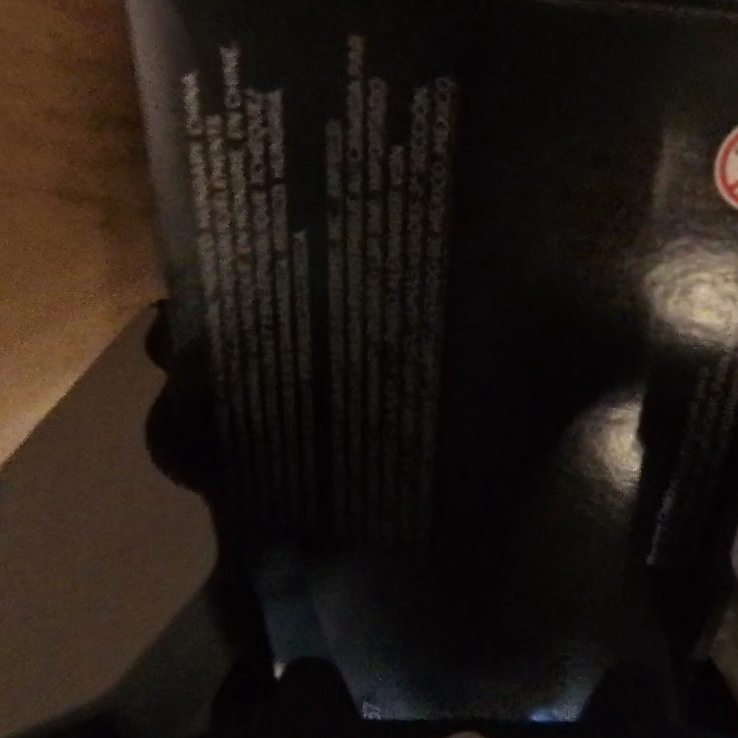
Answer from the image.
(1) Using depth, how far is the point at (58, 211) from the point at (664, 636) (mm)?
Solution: 135
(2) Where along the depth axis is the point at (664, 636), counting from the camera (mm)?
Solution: 93
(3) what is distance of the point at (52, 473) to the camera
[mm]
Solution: 94
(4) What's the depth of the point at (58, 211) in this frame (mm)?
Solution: 135
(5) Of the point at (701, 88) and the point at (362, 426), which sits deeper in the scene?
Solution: point at (362, 426)
